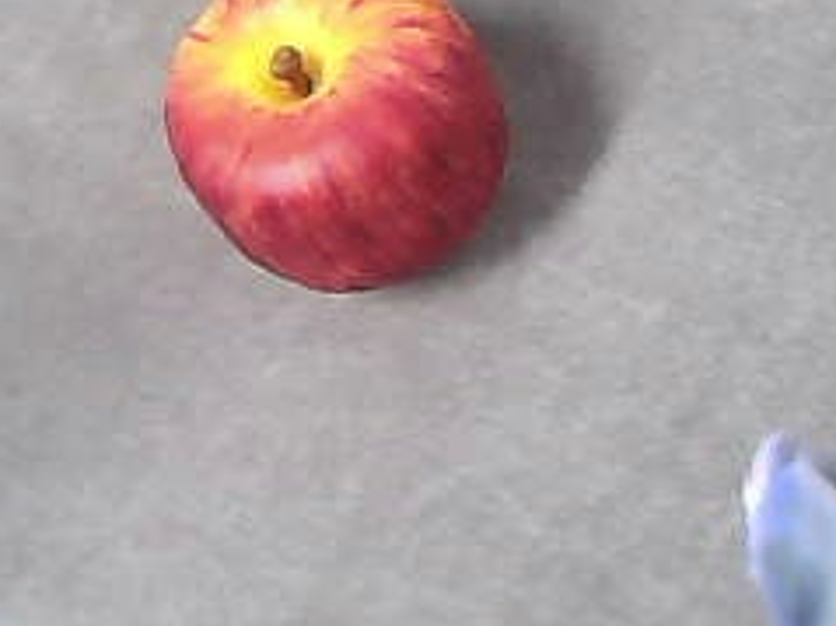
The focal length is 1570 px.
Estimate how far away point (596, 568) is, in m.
0.33
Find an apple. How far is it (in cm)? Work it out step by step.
Position in the image: (337, 110)
Endpoints: (218, 222), (463, 18)
Size in the image = sqrt((463 - 218)^2 + (222 - 18)^2) = 319 px
Physical size: about 6.5 cm
Distance = focal length * physical size / size in the image = 1570 * 6.5 / 319 = 32.0 cm
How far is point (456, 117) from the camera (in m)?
0.32
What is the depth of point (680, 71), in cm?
36.4
